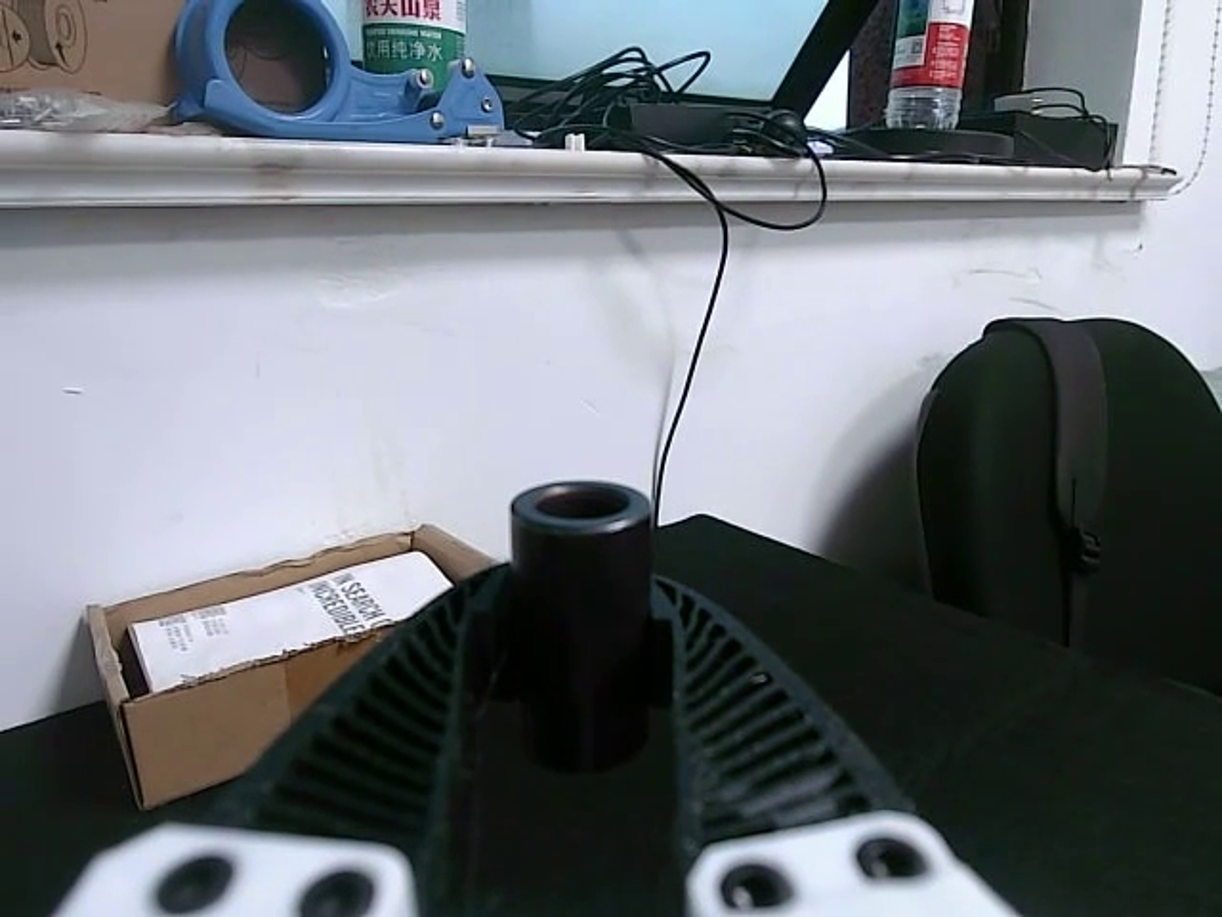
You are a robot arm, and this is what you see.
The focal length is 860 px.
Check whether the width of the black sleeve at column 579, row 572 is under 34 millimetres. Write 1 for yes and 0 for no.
1

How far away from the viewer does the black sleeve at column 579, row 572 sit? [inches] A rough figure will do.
5 inches or so.

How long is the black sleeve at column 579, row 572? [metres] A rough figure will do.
0.04 metres end to end.

